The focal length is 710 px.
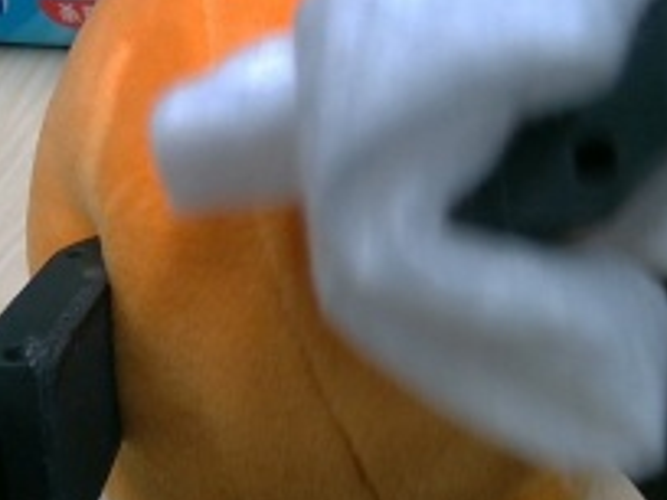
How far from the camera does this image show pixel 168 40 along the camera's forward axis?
0.241ft

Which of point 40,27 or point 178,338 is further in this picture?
point 40,27

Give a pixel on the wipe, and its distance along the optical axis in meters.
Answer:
[390,165], 0.044 meters

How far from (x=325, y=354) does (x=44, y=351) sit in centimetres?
2.7

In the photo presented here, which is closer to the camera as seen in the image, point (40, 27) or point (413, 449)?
point (413, 449)

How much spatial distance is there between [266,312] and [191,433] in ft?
0.056

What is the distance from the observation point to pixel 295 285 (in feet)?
0.237

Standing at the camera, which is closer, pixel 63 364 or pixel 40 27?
pixel 63 364

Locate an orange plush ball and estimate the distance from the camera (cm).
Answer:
(220, 331), 7.4 cm

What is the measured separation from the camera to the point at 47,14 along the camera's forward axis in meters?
0.252

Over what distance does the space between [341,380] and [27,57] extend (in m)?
0.251

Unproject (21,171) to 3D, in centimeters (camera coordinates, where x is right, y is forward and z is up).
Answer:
(-10.8, 23.7, 2.7)

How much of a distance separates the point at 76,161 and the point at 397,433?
0.047 m

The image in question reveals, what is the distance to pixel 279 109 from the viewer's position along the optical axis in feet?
0.152

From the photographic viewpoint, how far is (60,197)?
87mm

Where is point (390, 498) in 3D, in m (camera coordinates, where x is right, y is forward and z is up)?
(0.006, 0.078, -0.027)

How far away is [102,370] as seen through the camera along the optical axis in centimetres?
7.7

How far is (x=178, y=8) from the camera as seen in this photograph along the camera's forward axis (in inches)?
2.92

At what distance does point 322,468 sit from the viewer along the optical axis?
0.252 feet
